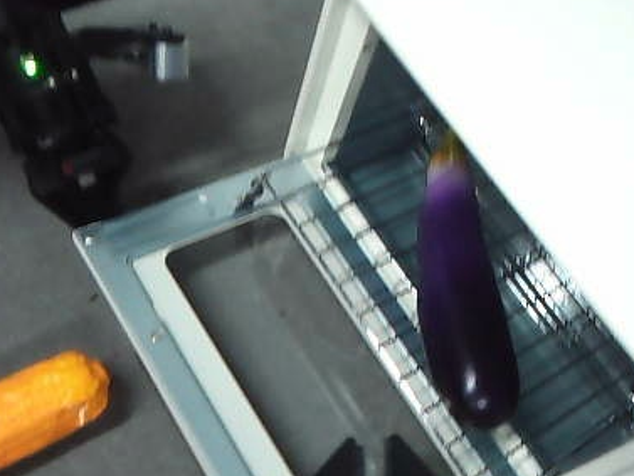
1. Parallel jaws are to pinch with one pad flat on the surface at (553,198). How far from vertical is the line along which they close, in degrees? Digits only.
2
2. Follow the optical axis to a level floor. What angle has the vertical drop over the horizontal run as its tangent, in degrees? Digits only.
57
